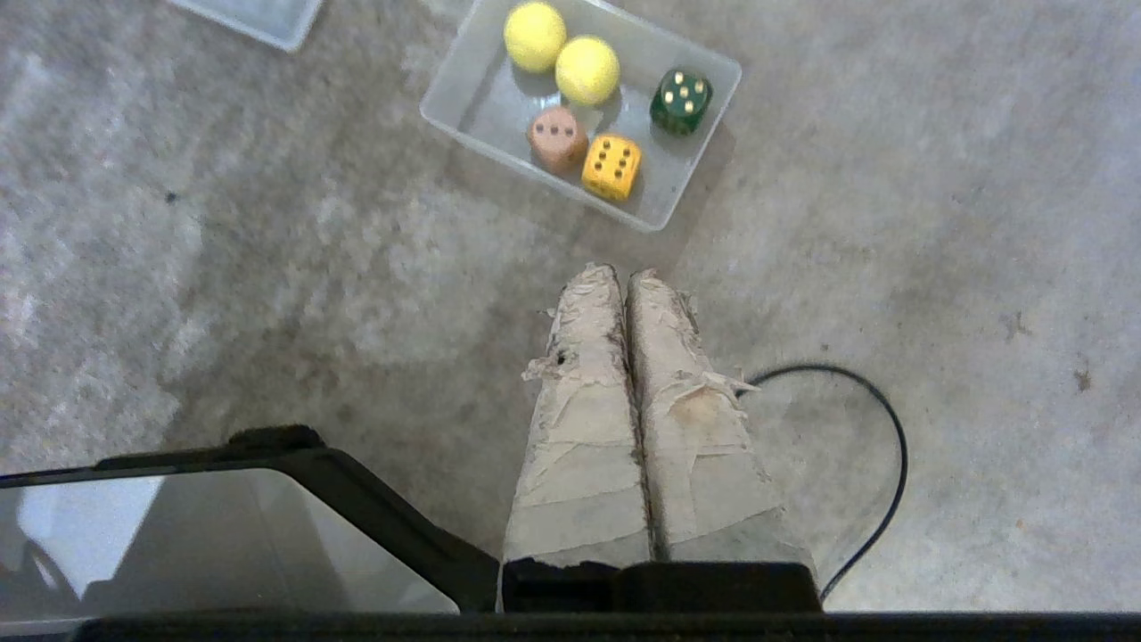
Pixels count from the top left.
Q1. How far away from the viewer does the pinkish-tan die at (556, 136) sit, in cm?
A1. The camera is 57.1 cm from the pinkish-tan die at (556, 136).

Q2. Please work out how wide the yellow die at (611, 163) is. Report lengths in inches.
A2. Approximately 2.1 in.

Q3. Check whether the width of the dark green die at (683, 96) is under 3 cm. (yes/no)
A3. no

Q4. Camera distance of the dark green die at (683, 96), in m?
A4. Its depth is about 0.563 m.

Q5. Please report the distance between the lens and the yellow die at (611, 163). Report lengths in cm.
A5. 56.8 cm.

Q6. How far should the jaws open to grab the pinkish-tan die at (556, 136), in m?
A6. About 0.050 m, judging by the image.

